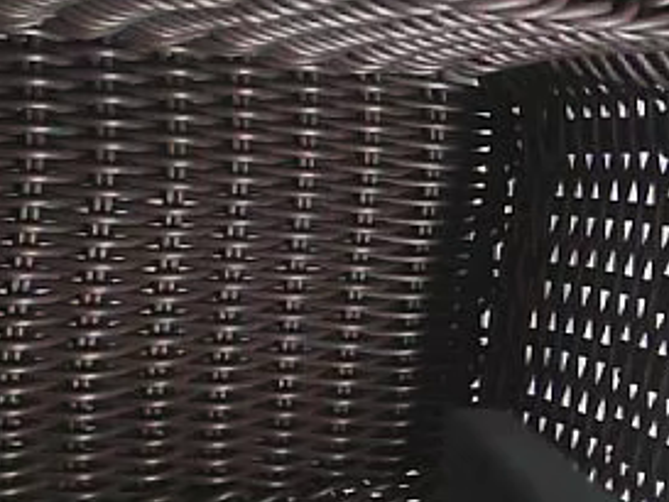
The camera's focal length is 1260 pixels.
Which sits further from the lens, the surface at (412, 113) or the surface at (172, 74)? -> That's the surface at (412, 113).
Which sits further from the lens, the surface at (657, 397) or the surface at (140, 111)? -> That's the surface at (657, 397).
In this picture, how far from the camera is the surface at (454, 150) (inches)? -> Around 15.2 inches.
Compute the depth of the surface at (461, 160) in camera coordinates. I need it in inches. -> About 15.3 inches from the camera.
Estimate how far from the lens the surface at (621, 91) is. I need it in inches. -> Somewhere near 14.8 inches.
How far is the surface at (454, 150) located from the surface at (657, 397) (inches)? -> My estimate is 3.6 inches.
how far the surface at (621, 91) from the surface at (461, 160)
I need it in inches. -> Looks like 1.9 inches.
